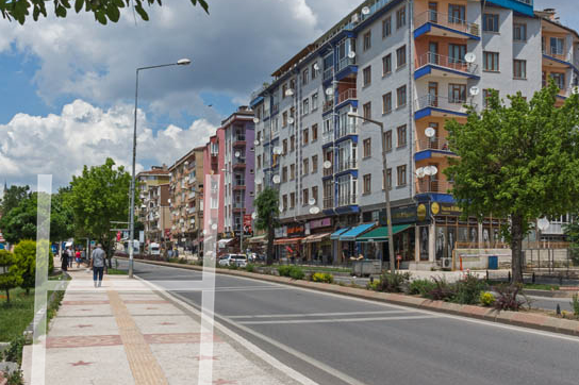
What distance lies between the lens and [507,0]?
157 ft

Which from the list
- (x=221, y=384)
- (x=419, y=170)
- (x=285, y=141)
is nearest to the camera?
(x=221, y=384)

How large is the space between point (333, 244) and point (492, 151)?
2917 cm

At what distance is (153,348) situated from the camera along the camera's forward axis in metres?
10.6

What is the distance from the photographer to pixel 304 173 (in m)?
63.1

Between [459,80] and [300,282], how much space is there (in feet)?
73.0

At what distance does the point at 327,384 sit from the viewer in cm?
872

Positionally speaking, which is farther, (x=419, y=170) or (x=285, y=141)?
(x=285, y=141)

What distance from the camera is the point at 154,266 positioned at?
62571 millimetres

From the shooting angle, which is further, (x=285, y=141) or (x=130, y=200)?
(x=285, y=141)

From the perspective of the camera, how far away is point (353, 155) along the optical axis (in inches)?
2082

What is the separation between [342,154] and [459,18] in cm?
1430

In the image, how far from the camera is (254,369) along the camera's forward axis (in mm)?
8970

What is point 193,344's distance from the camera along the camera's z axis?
11206 millimetres

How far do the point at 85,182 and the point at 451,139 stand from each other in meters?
28.1

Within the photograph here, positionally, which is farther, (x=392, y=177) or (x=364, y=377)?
(x=392, y=177)

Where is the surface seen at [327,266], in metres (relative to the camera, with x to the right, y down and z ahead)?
(2.96, 5.92, 54.24)

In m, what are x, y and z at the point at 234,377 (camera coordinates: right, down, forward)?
(-0.70, 2.32, 8.41)

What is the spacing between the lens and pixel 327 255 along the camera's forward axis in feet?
194

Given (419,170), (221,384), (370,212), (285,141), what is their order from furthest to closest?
1. (285,141)
2. (370,212)
3. (419,170)
4. (221,384)

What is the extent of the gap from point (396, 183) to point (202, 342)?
122 ft

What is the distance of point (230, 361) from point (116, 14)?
21.5 feet

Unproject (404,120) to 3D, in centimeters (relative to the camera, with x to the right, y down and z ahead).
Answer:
(788, -498, 4633)
